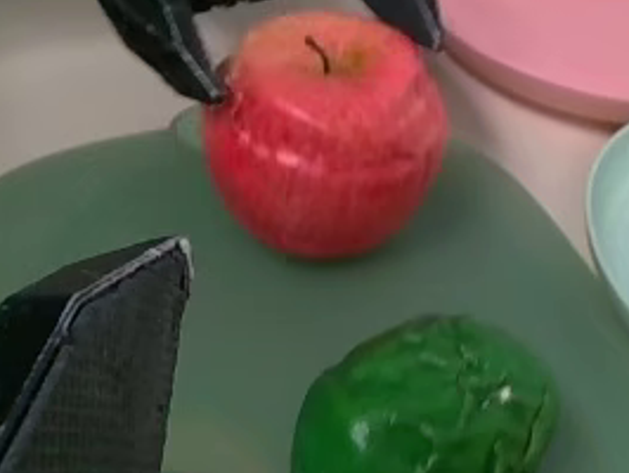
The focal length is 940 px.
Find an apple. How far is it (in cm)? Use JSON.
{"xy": [325, 145], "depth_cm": 27.6}
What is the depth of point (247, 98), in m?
0.279
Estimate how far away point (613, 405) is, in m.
0.293
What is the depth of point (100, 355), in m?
0.075
